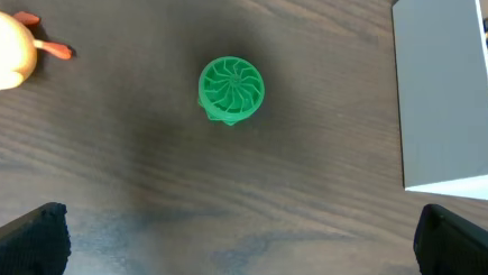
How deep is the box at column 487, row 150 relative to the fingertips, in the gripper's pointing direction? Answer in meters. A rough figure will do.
about 0.12 meters
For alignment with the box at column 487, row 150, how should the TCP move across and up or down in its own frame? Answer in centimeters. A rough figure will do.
right by 16 centimeters / down by 6 centimeters
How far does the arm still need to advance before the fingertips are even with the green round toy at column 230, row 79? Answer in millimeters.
about 188 millimeters
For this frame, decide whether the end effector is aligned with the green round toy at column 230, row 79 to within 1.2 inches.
no
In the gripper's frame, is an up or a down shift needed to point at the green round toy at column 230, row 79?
down
